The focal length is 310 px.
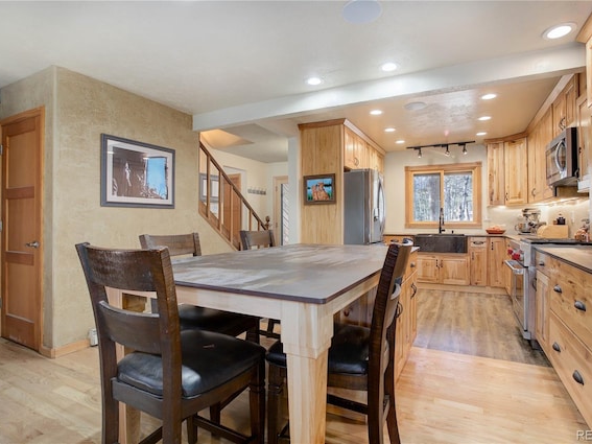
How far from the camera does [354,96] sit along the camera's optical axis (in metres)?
3.06

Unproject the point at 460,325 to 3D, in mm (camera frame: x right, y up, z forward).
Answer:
(1759, -1099, 3254)

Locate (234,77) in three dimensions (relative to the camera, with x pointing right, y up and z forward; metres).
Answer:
(-0.57, 1.36, 3.00)

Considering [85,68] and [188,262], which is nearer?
[188,262]

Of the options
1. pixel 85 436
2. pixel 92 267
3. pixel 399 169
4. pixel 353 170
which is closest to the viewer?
pixel 92 267

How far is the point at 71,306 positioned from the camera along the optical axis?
9.42 feet

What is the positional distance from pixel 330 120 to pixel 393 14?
2.15 metres

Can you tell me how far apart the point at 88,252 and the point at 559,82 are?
155 inches

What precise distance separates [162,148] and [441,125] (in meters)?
3.68

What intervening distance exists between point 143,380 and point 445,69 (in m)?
3.07

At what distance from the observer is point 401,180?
6.01 m

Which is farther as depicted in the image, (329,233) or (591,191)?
(329,233)

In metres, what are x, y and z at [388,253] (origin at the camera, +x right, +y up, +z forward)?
(0.32, -0.11, 1.07)

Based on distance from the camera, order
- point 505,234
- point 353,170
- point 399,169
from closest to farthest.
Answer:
point 353,170, point 505,234, point 399,169

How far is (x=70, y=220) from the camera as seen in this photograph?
2866 mm

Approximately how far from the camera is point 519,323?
3153 mm

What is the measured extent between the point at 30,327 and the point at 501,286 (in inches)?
230

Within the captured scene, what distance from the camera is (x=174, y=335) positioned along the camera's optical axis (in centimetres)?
90

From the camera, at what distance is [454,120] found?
13.4 ft

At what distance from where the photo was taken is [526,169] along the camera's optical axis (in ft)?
14.4

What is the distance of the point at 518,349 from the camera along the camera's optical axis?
2604mm

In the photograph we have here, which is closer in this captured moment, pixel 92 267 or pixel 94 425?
pixel 92 267

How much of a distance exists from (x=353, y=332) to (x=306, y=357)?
0.57m
